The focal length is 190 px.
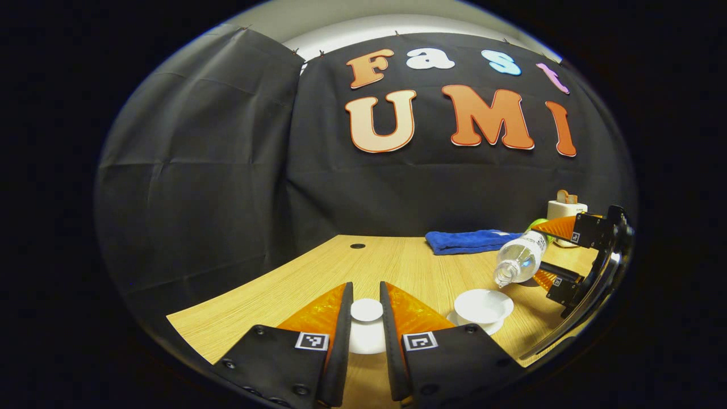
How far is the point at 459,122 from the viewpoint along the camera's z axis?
1.925 feet

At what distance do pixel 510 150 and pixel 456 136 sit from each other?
0.24 meters

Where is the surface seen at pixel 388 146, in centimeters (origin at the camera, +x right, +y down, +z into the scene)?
(10.5, -29.5, 72.7)

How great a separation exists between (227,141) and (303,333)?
730mm

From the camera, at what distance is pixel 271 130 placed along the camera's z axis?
0.69 m

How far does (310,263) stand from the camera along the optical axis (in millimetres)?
498

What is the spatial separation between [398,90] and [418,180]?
1.635 ft

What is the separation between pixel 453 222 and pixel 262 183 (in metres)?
0.80

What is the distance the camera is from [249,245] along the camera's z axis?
57.1 centimetres

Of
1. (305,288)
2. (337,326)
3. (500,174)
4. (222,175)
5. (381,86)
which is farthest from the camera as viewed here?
(381,86)

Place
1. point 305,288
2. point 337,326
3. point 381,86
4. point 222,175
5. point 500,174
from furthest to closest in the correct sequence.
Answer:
1. point 381,86
2. point 500,174
3. point 222,175
4. point 305,288
5. point 337,326

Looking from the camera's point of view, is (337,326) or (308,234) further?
(308,234)

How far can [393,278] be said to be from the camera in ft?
1.36

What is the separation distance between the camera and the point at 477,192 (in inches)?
24.15

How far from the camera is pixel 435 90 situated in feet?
1.97

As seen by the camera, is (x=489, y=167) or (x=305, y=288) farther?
(x=489, y=167)

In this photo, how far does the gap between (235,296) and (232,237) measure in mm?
333

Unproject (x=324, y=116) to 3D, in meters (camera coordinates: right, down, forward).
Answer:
(-0.204, -0.529, 0.804)

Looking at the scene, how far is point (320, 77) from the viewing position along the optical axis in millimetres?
785

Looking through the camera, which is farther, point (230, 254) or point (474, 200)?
point (474, 200)

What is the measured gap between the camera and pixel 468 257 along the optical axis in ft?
1.61

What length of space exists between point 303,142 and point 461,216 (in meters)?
0.83

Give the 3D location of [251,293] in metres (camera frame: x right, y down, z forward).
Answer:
(-0.236, 0.205, 0.288)
